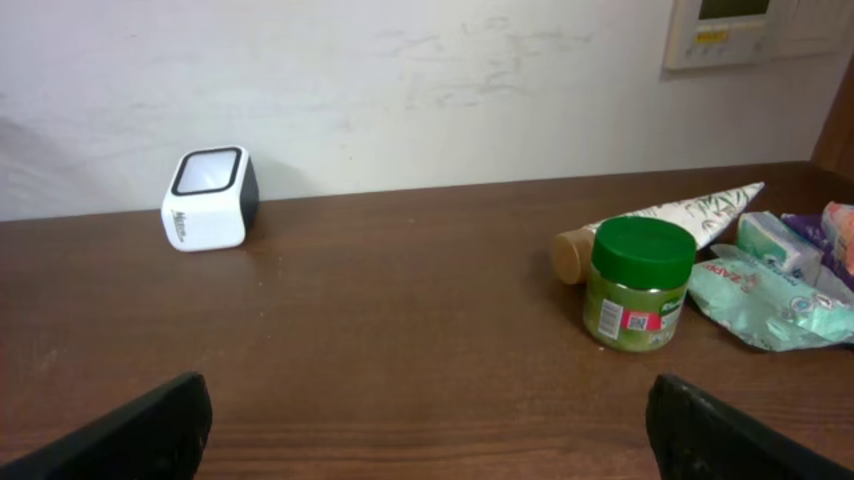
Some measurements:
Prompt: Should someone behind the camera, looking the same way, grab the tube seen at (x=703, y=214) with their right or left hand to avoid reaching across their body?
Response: right

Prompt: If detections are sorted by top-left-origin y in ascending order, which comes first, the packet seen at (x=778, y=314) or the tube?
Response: the tube

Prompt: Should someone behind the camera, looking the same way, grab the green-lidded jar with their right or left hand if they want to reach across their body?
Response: left

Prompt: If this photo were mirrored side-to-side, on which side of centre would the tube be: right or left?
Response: left

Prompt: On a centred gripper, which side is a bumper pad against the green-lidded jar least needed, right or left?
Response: left

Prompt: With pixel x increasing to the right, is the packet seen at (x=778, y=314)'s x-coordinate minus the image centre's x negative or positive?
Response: positive

